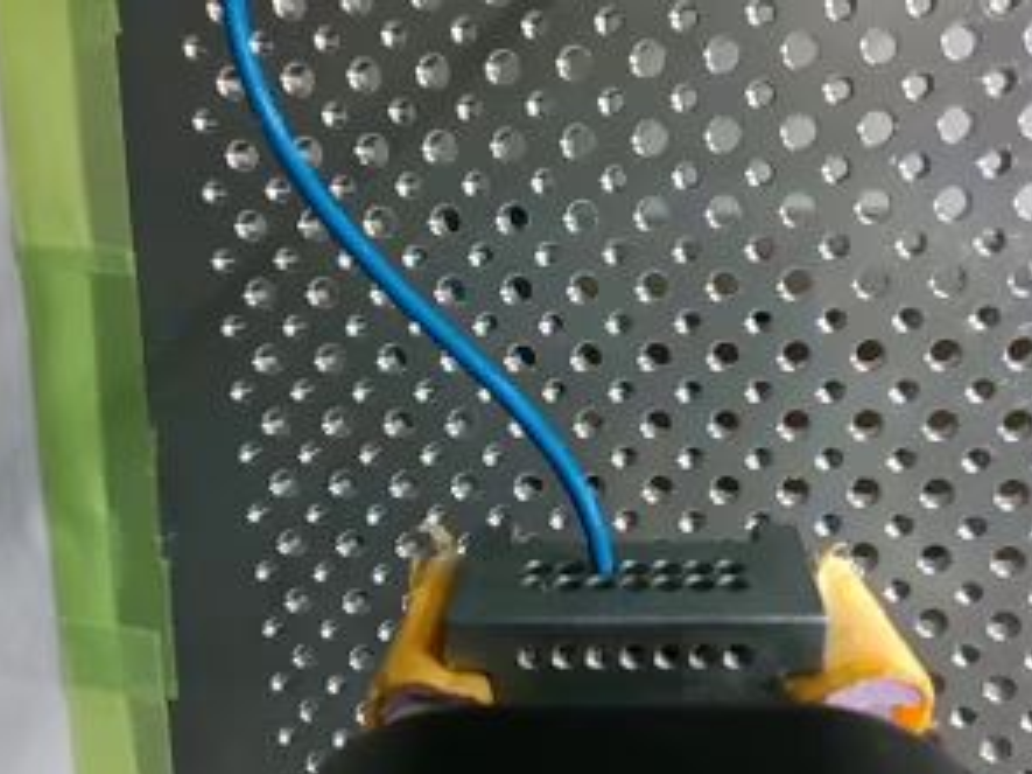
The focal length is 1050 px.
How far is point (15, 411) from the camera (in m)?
0.350
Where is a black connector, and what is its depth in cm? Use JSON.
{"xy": [634, 607], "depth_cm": 11.3}
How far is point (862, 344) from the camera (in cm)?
29.8
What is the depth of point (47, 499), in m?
0.353
